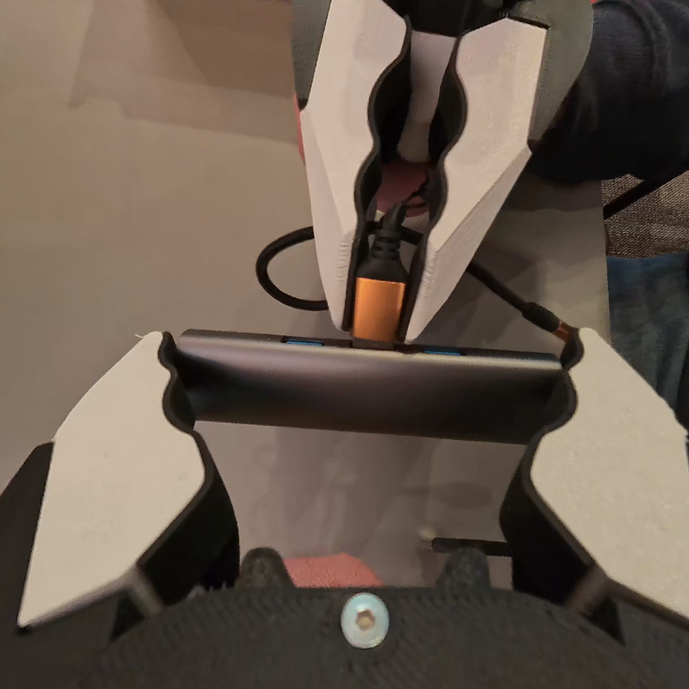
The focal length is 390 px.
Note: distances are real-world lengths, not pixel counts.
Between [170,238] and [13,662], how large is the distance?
25.3 centimetres

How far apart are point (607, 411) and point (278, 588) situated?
0.246ft

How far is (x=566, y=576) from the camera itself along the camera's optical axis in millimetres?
59

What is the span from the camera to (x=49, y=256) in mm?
263

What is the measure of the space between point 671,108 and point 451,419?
25.3cm

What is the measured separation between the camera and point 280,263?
0.266 m

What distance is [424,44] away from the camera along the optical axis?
13.8 cm

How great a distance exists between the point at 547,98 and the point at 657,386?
0.265 m

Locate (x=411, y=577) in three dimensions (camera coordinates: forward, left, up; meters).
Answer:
(0.231, -0.041, -0.140)

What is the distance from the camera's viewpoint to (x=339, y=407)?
0.376 feet

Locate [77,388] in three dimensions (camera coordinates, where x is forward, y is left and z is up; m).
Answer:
(0.248, 0.161, -0.027)

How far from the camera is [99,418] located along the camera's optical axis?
88mm

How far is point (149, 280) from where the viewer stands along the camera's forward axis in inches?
10.30

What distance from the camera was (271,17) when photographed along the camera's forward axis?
30.2cm

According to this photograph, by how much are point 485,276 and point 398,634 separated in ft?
0.539

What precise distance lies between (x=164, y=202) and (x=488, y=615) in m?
0.293

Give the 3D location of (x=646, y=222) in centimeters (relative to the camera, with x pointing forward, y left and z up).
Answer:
(105.2, -85.3, 34.3)

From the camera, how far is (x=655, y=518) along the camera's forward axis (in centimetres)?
6.1
